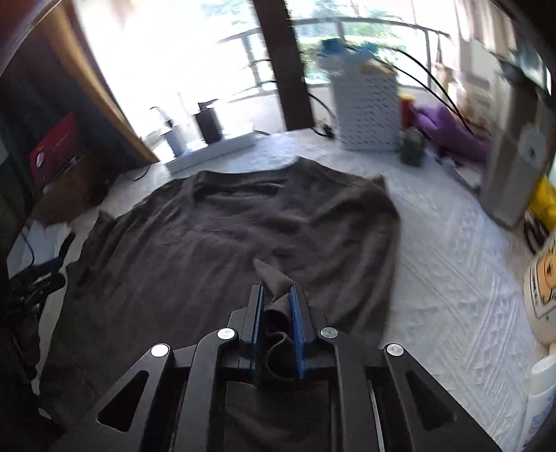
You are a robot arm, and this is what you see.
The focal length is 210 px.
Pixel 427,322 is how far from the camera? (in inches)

Its depth is about 4.8 inches.

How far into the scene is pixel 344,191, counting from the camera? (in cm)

Maybe 20.4 centimeters.

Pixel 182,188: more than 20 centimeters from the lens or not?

Yep

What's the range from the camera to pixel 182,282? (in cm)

Maybe 19.6 centimeters.

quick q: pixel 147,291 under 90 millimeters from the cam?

Nope

